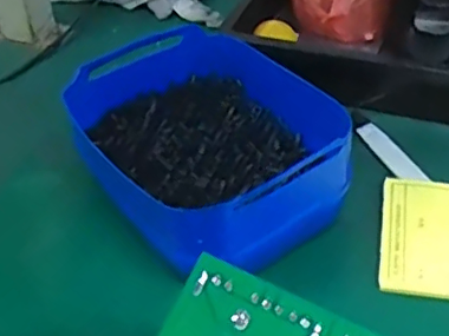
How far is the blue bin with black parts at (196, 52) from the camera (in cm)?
49.4
